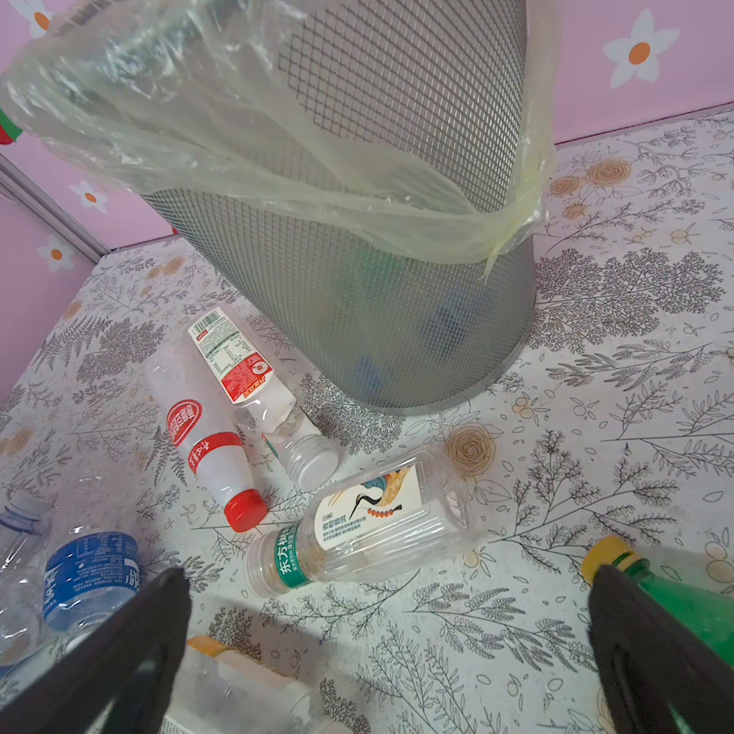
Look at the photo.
finger alignment to the bin at x=381, y=298 (centimeters; positive means right and up) = (0, 1)
gap fingertips the crane-labelled bottle at x=367, y=514 (centimeters) = 16
the green bottle at x=730, y=641 forward separation from fingertips along the gripper's axis (centimeters) = 4
the bin at x=381, y=298 depth along approach from the gripper tips (centimeters) = 16
gripper-frame in-plane end effector move to the green bottle at x=730, y=641 (centimeters; use signs: + is right and up) = (15, -9)
